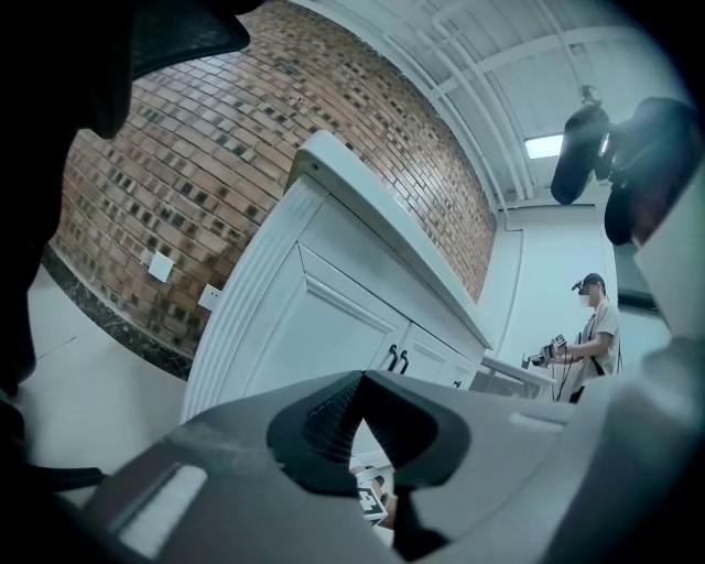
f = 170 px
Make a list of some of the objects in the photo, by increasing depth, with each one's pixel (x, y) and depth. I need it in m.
- white wooden cabinet: [338, 274]; 0.256 m
- white wall socket: [208, 299]; 0.499 m

